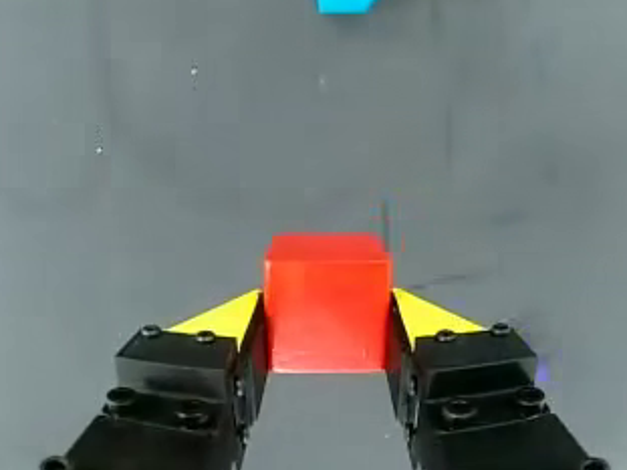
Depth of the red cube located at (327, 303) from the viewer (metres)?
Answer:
0.101 metres, roughly.
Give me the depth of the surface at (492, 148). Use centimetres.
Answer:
I'd estimate 25.8 centimetres.
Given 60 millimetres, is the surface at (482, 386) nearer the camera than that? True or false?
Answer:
False
